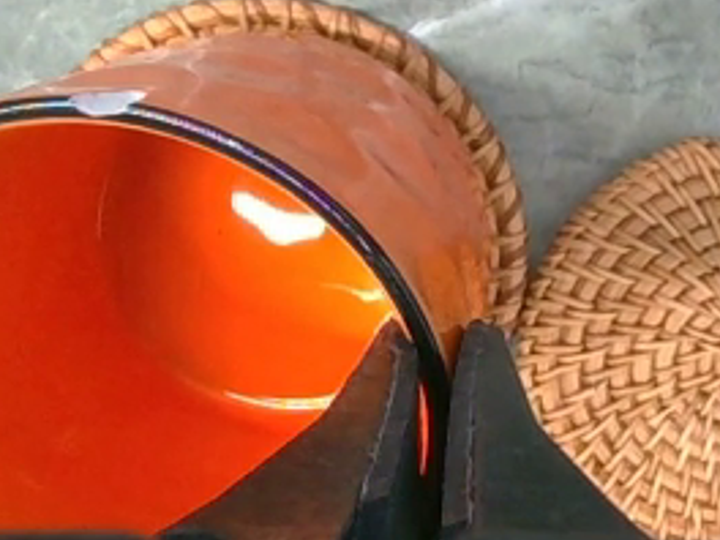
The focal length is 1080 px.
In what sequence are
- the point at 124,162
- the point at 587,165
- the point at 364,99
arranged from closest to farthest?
the point at 364,99, the point at 124,162, the point at 587,165

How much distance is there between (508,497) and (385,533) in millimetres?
11

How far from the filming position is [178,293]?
20.7cm

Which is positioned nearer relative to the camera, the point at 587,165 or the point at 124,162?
the point at 124,162

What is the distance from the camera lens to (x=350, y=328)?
0.679 feet

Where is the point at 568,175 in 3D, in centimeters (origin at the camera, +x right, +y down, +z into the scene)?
(4.4, -2.0, 22.0)

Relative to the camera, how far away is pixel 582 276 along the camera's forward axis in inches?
8.69

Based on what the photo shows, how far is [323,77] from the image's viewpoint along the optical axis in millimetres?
173

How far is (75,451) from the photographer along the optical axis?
0.185 m

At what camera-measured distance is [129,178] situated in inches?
7.86

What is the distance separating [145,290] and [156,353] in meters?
0.012

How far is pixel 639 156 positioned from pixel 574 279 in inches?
1.14

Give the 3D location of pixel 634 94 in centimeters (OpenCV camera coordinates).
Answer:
(5.6, -3.6, 21.3)

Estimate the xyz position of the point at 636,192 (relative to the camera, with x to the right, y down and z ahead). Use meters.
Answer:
(0.057, -0.016, 0.215)

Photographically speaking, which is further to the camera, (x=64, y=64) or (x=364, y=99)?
(x=64, y=64)

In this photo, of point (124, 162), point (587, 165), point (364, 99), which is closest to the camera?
point (364, 99)

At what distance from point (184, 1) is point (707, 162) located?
0.364 feet

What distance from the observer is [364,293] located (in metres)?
0.206

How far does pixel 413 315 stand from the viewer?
12.7 cm

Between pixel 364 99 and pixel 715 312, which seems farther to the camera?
pixel 715 312

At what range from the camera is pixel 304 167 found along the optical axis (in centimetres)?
12.7

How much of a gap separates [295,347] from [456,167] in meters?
0.047

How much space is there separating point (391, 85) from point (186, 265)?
0.168 feet
